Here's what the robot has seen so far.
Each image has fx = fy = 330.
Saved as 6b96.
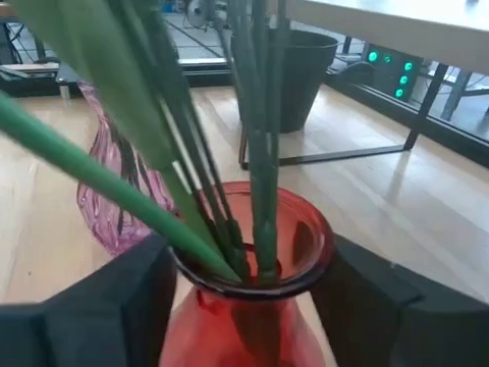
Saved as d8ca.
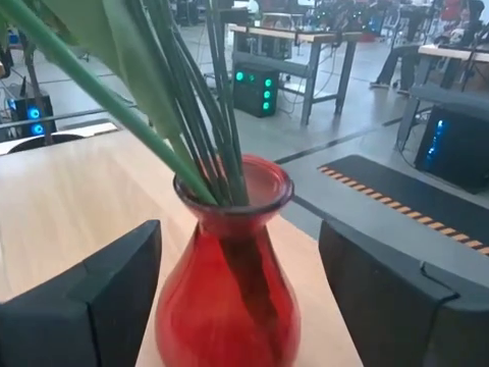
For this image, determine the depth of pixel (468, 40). 273 cm
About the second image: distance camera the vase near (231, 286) 11 cm
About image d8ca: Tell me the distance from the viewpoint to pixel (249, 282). 11 cm
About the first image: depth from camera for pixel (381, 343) 7 cm
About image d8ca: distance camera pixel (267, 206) 10 cm
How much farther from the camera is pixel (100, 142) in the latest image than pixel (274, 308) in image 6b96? 30 cm
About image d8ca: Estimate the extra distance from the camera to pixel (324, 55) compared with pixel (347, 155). 76 cm
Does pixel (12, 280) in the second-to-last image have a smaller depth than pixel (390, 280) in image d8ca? No
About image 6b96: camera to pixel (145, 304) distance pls 7 cm
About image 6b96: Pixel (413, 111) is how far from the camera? 43 cm
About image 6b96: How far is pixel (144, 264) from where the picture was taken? 7 cm
